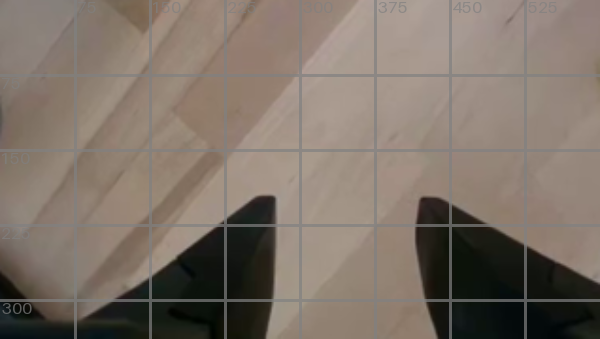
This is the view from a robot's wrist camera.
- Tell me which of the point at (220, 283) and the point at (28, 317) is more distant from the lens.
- The point at (28, 317)
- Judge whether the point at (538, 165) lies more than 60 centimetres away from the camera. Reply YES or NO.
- NO
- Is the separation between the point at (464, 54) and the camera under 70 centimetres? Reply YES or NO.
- YES
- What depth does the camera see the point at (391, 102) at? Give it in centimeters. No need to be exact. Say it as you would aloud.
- Thirty centimetres
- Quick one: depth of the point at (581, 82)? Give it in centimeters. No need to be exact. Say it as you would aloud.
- Twenty-eight centimetres
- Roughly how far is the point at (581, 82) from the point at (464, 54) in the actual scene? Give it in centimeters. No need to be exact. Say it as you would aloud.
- Seven centimetres
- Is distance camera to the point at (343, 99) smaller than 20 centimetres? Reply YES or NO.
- NO
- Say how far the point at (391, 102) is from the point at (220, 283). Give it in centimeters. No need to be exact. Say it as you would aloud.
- Twenty-five centimetres
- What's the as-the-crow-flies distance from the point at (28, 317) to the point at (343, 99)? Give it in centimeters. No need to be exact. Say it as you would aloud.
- Twenty-five centimetres
